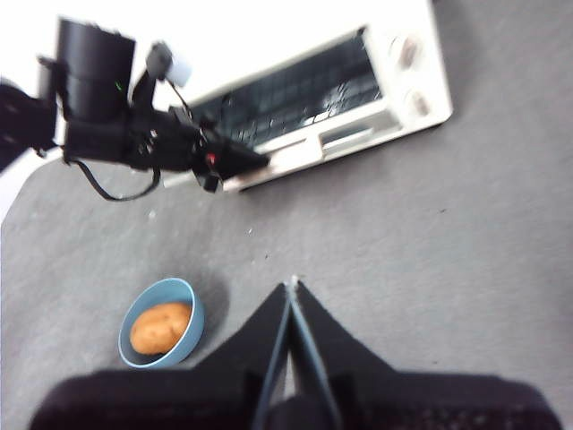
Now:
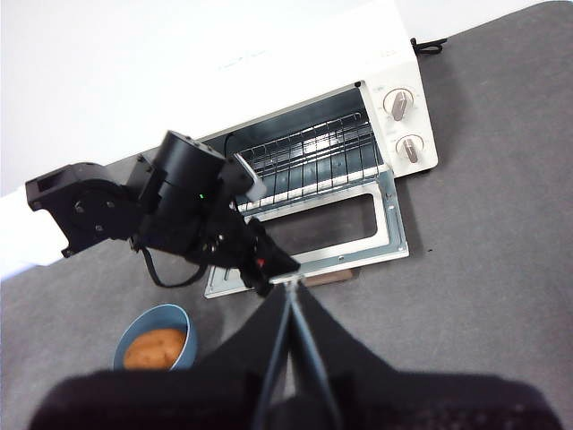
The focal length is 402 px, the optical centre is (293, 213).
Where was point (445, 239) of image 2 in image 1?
[458, 198]
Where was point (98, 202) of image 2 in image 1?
moved
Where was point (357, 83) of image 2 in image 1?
[360, 30]
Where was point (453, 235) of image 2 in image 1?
[467, 193]
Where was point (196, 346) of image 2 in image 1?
[203, 318]
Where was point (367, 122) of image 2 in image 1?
[372, 75]
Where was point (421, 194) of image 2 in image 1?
[432, 149]
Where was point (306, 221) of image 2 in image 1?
[310, 185]
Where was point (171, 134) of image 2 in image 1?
moved
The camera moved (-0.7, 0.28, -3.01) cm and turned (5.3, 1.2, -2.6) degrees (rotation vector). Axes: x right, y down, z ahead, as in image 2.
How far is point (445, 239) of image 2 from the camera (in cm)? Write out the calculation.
Same point in image 1: (458, 198)
Lens distortion: small
Corrected for the turn = (458, 198) rotated by (-5.3, -1.2, 2.6) degrees = (448, 242)
Disparity in x = 448 - 445 = 3 px, too small to triangulate
Depth: about 53.2 cm
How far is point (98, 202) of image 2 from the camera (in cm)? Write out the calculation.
Same point in image 1: it moved, so can't triangulate
Depth: about 33.7 cm
